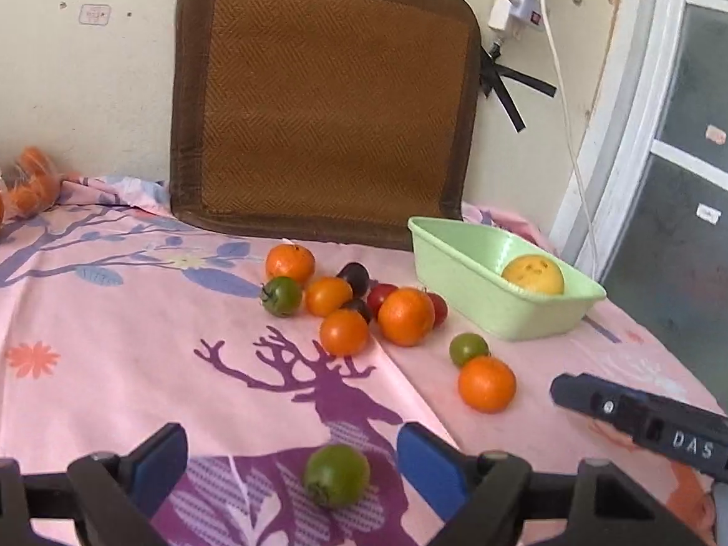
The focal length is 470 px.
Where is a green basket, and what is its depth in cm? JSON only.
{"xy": [487, 292], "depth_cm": 36.3}
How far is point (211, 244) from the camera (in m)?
0.430
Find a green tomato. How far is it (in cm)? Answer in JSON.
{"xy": [335, 475], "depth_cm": 19.2}
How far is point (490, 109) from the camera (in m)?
0.587
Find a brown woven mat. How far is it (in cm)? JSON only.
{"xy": [325, 99], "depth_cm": 50.7}
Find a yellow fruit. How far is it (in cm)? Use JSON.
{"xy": [532, 274], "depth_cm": 38.6}
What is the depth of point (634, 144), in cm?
56.2
